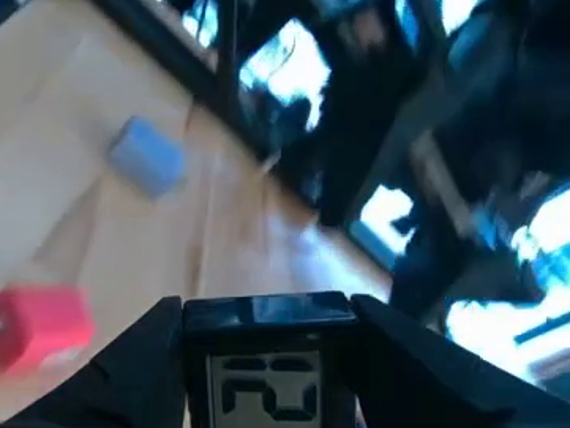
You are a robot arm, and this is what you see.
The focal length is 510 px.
**From the camera's view, which side of the gripper is the blue block located at (146, 155) on, left or right?**
left

**For someone opposite the camera, to bring the blue block located at (146, 155) closer to the red block located at (40, 316), should I say move it to your left or right?**
right

**To make the red block located at (40, 316) as far from the camera as the blue block located at (146, 155), which way would the red block located at (40, 316) need to move, away from the camera or toward the camera?**
away from the camera

**Relative to the red block located at (40, 316), is a rightward gripper move in the camera view a move away from or toward it?**
away from

